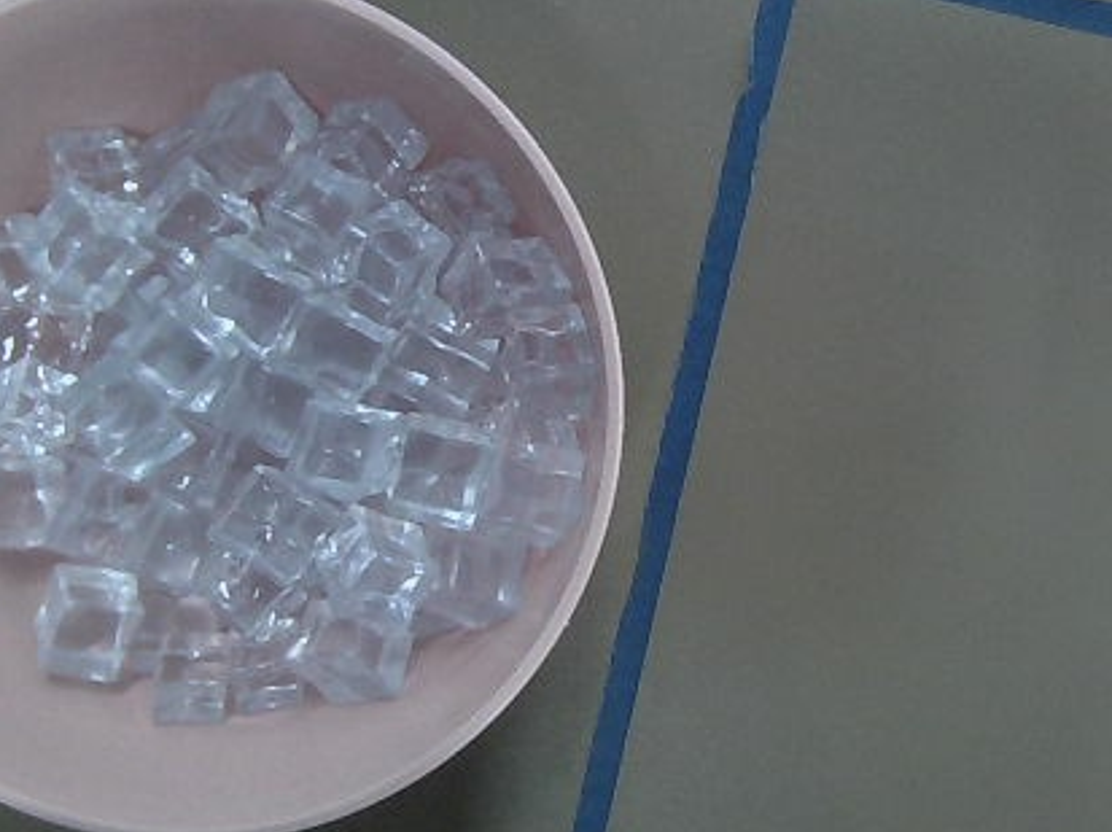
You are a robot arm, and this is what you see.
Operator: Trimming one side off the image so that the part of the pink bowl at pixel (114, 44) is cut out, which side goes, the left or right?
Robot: left
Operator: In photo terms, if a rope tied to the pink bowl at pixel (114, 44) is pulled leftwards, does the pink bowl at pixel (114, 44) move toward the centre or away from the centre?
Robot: away from the centre
